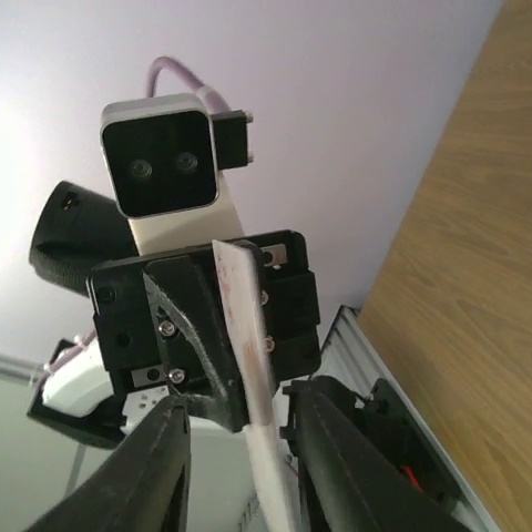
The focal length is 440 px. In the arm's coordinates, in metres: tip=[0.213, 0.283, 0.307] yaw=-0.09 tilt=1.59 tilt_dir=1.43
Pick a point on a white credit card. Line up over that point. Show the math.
White credit card: at (248, 351)
Where the gripper would land: right of the image
Error right in the image ≈ 0.002 m
Error up in the image ≈ 0.021 m
Image right, in the arm's axes = (cos(yaw), sin(yaw)) = (cos(-0.09), sin(-0.09)) = (0.996, -0.090)
Image up, in the arm's axes = (-sin(yaw), cos(yaw)) = (0.090, 0.996)
Move = error right × image right + error up × image up = 0.002 × (0.996, -0.090) + 0.021 × (0.090, 0.996) = (0.004, 0.021) m
New position = tip + move = (0.213, 0.283) + (0.004, 0.021) = (0.217, 0.304) m
Distance to move = √(0.004² + 0.021²) = 0.021 m
Lined up already (within 0.02 m)? 0.021 ≥ 0.02, so no
